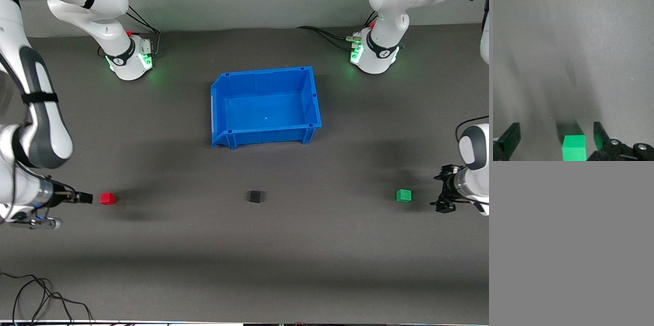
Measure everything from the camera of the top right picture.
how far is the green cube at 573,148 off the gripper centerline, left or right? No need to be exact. Maybe 1 in right.
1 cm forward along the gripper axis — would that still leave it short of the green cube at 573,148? Yep
